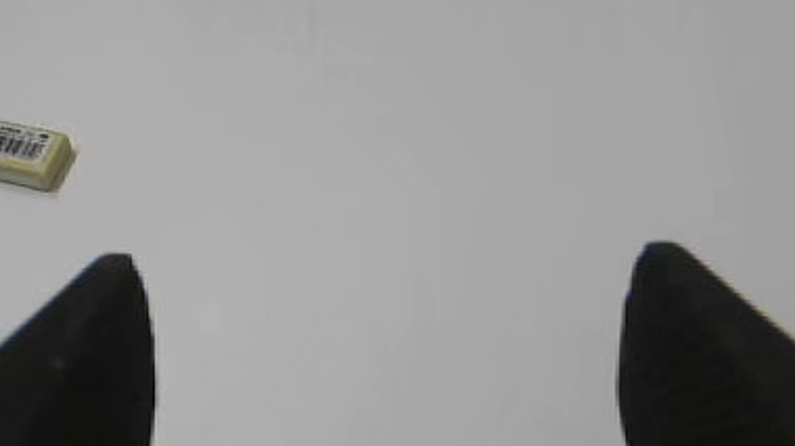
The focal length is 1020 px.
> what sideways move puts the gripper in line with the yellow eraser @ (11, 153)?
left 5.5 inches
> would 5 inches of forward travel leave the gripper short of the yellow eraser @ (11, 153)
yes
